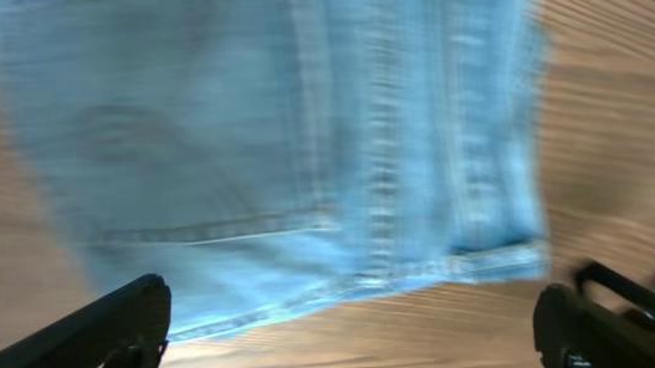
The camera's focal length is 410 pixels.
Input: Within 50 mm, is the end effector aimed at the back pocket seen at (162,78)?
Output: No
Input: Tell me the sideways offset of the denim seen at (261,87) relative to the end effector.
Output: Left 54 mm
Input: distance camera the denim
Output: 231 mm
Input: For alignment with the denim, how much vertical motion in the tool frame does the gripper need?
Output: Up 6 mm
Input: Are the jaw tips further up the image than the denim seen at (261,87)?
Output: No
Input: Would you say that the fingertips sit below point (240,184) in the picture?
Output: Yes
